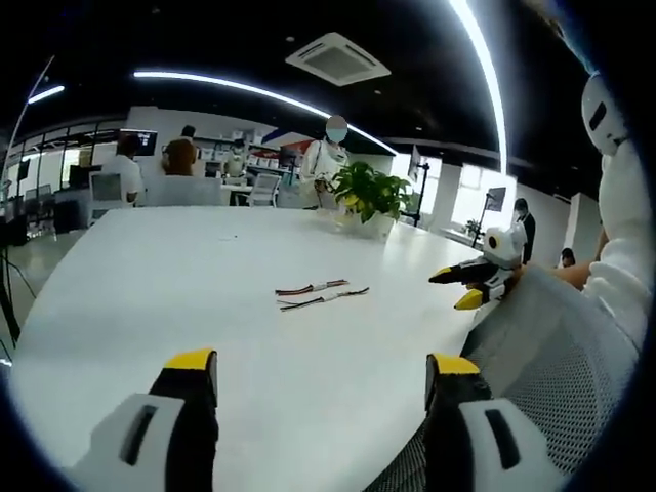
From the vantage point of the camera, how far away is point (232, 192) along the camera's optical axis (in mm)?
3081

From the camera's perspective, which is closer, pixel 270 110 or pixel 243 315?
pixel 243 315

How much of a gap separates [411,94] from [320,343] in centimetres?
380.1

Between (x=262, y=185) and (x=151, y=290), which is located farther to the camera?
(x=262, y=185)

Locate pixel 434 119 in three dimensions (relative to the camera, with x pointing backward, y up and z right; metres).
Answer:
(-3.149, 2.555, 2.080)

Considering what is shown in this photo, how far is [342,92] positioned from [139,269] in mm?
4127

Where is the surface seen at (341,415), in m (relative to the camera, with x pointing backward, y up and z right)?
(-0.152, -0.143, 0.015)

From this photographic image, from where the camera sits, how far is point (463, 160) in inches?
166.07

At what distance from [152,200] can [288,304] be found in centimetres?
107.1

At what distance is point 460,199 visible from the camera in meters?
4.361

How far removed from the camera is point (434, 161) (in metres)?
4.825

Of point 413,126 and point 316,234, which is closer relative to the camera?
point 316,234

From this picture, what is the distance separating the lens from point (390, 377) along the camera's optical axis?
0.205 metres

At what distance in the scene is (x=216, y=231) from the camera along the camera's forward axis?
60.6 centimetres

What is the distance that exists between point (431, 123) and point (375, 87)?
1.476 meters

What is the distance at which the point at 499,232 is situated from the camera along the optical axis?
0.281 meters

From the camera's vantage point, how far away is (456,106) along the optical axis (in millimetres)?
2354

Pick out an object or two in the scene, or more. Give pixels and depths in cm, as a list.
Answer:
- potted plant (371, 192): 84.1 cm
- table (154, 287): 26.2 cm
